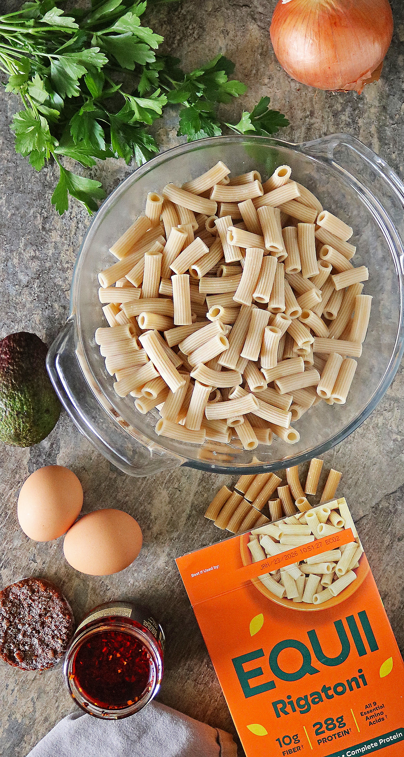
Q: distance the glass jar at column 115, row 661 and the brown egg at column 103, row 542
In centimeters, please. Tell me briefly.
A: Estimated: 8.7 cm.
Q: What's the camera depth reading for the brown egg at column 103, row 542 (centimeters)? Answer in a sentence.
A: I'd estimate 47.2 cm.
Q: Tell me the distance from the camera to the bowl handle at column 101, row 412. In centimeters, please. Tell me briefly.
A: Close to 46.2 cm.
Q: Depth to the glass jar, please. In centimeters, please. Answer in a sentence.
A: It's 47.9 cm away.
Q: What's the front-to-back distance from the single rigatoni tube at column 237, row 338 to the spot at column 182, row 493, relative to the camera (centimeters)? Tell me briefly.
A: Close to 8.1 cm.
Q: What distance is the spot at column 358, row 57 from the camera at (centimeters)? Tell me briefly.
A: About 44.7 cm.
